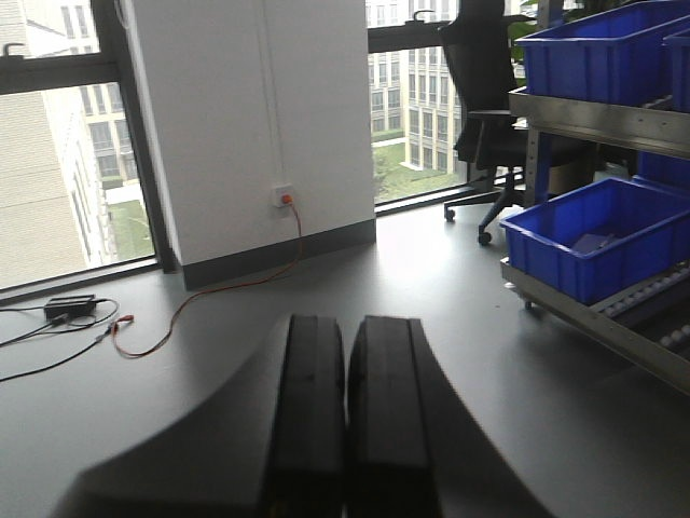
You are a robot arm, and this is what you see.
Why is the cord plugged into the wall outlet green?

It's actually orange-red, not green.

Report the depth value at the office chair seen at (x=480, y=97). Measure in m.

Looks like 2.45 m.

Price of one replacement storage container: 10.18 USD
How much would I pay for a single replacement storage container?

One replacement storage container costs 10.18 USD.

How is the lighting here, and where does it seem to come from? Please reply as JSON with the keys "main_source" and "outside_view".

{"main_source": "daylight through the windows", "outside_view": "bright and somewhat washed out"}

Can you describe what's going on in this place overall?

This is an indoor space with a smooth grey floor, large windows and a white wall section between them. Storage bins sit on a metal rack to the right near a dark chair, while cables trail across the floor on the left. Two dark gripper fingers reach up from the bottom of the view, and buildings and some grass can be seen outside.

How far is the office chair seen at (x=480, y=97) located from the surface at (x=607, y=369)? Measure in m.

Just about 1.39 m.

